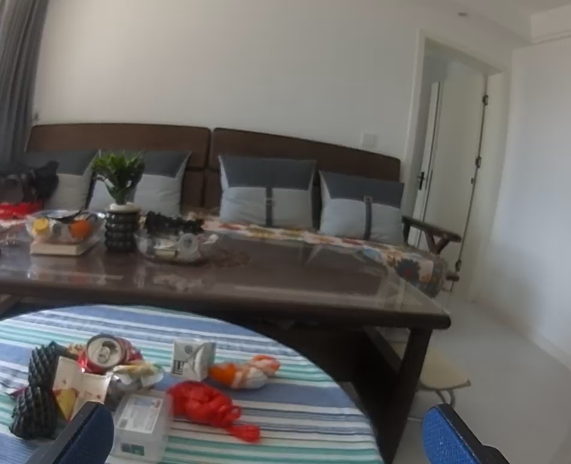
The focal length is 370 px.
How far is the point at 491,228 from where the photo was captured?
107.03 inches

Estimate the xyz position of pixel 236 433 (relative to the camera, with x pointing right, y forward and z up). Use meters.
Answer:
(-0.055, 0.370, -0.225)

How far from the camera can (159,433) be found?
31.3 cm

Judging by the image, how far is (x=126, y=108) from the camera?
2.219 metres

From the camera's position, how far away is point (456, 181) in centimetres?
312.6

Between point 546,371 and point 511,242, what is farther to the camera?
point 511,242

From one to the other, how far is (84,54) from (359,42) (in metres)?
1.903

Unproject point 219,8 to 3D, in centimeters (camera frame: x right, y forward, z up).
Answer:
(-41.9, 221.4, 158.3)

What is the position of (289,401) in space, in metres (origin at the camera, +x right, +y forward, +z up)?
(0.007, 0.460, -0.225)

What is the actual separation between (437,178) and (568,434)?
8.833ft

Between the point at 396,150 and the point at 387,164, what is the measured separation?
17.6 cm

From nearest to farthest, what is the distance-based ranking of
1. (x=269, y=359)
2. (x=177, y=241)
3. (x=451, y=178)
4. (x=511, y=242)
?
1. (x=269, y=359)
2. (x=177, y=241)
3. (x=511, y=242)
4. (x=451, y=178)

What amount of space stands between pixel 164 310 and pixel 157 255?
0.250 meters

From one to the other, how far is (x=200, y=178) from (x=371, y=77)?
1382 mm

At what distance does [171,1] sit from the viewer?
2.153m

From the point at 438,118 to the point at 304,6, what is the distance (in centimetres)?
178.4

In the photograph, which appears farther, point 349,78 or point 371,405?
point 349,78

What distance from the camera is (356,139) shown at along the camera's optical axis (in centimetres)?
248.1

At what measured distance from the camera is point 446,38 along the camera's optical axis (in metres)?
2.461

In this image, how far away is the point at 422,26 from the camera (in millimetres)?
2425

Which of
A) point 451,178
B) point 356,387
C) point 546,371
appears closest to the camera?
point 356,387

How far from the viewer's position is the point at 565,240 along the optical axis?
1.959 meters

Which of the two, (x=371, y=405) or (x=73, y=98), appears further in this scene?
(x=73, y=98)
